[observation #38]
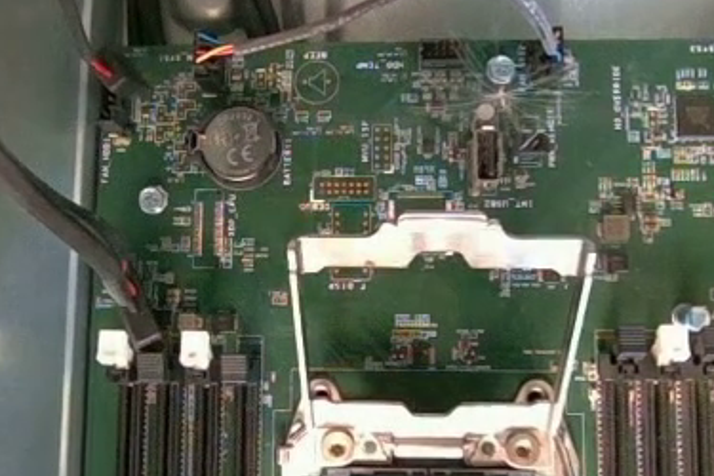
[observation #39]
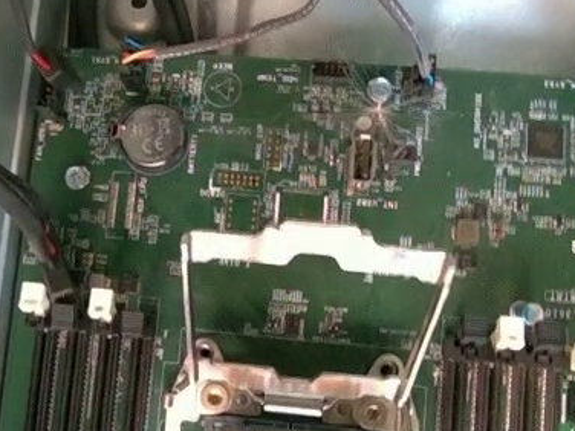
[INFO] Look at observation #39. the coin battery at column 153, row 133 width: 0.021 m.
